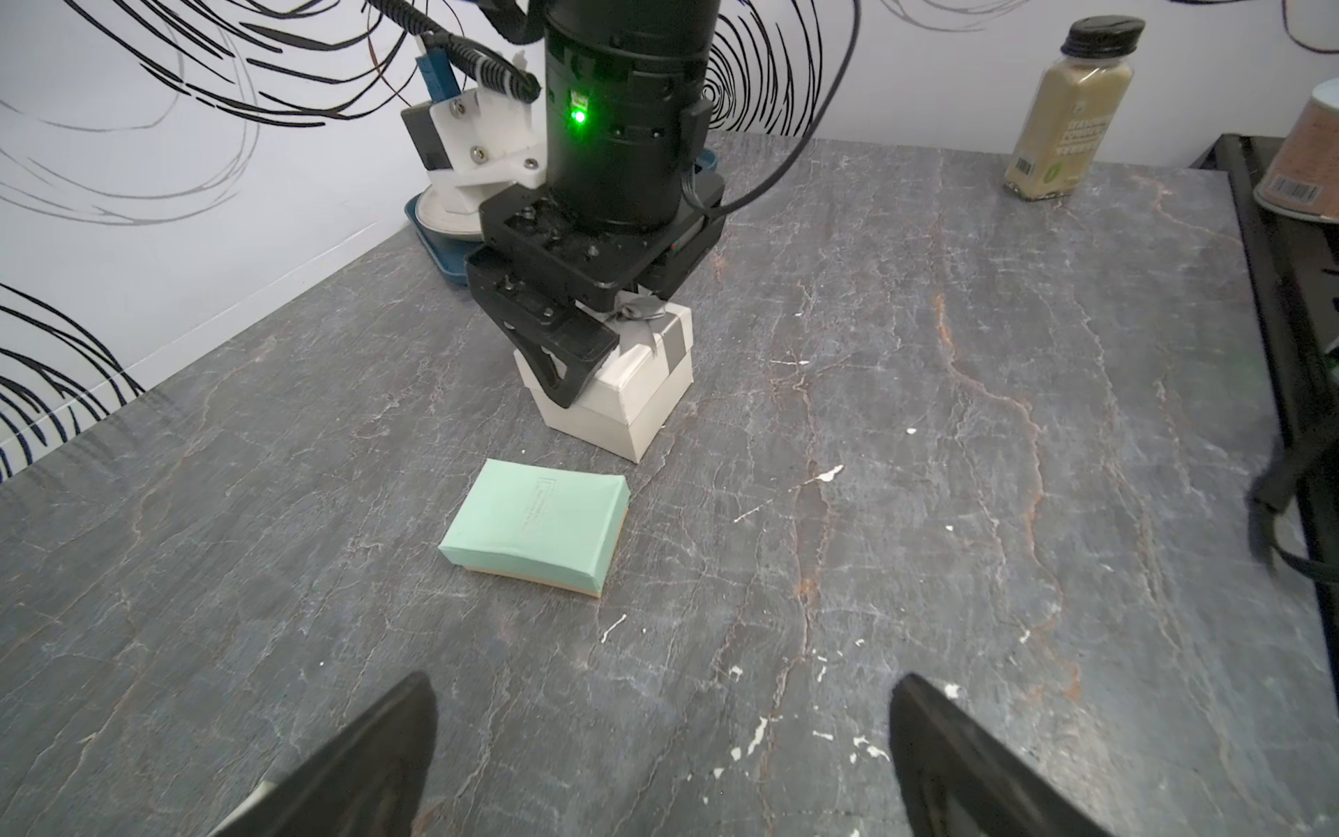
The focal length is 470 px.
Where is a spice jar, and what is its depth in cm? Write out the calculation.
Location: (1068, 114)
Opposite edges: (1038, 87), (1110, 122)
Size in the image = sqrt((1110 - 1038)^2 + (122 - 87)^2) = 80 px
True size ≈ 5.7 cm
Distance = focal length * true size / size in the image = 470 * 5.7 / 80 = 33.5 cm
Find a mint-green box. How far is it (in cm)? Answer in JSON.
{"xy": [536, 525], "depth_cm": 22.5}
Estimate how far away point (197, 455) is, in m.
0.33
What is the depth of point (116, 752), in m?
0.21
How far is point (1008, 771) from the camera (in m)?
0.07
